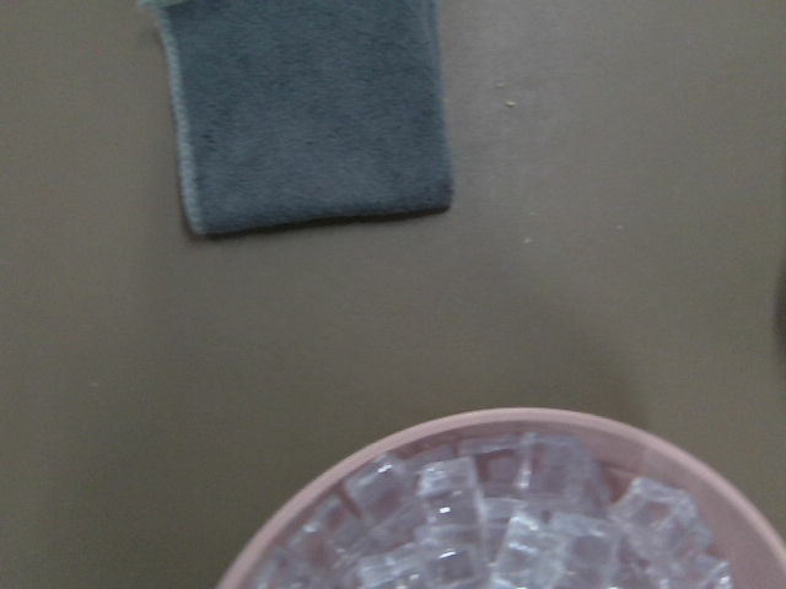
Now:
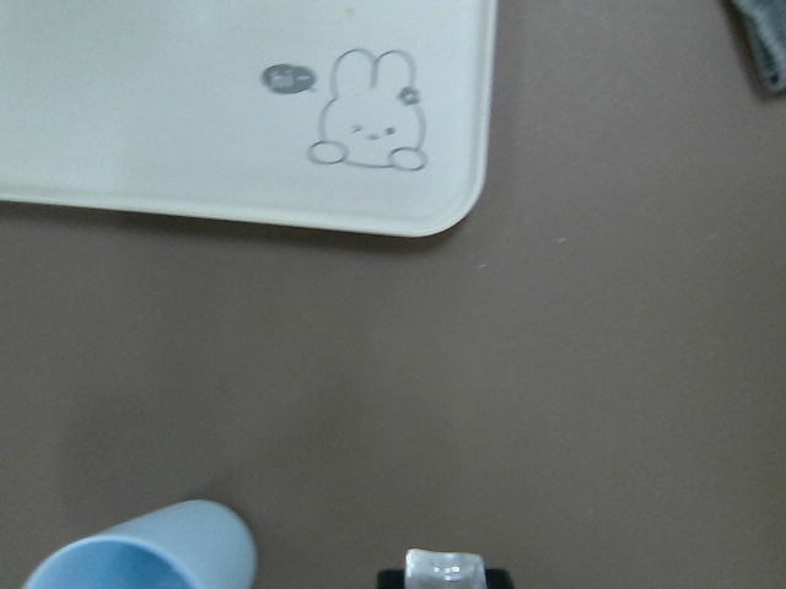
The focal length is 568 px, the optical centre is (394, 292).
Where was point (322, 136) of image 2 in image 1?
out of view
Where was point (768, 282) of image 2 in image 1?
[143, 442]
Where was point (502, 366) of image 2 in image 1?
out of view
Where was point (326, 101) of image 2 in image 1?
out of view
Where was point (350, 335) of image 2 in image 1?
out of view
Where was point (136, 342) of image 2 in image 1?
out of view
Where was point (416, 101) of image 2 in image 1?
out of view
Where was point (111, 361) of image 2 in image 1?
out of view
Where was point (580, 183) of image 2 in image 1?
out of view
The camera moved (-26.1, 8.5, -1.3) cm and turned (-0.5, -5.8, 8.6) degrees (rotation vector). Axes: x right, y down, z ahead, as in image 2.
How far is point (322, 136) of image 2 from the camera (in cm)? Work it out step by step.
Match in image 1: out of view, so can't triangulate
Estimated depth ~ 29.4 cm
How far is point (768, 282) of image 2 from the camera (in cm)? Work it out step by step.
Match in image 1: (143, 442)
Lens distortion: small
Without the rotation = (143, 442) rotated by (0.5, 5.8, -8.6) degrees = (233, 462)
Parallax in x = 233 - 768 = -535 px
Pixels from centre = 233 - 394 = -161 px
Depth = (focal length * move right - pixels from centre * move ahead) / parallax = (568 * (-26.1) - (-161) * (-1.3)) / (-535) = (-14824.8 - 209.3) / (-535) = -15034.1 / (-535) = 28.1 cm
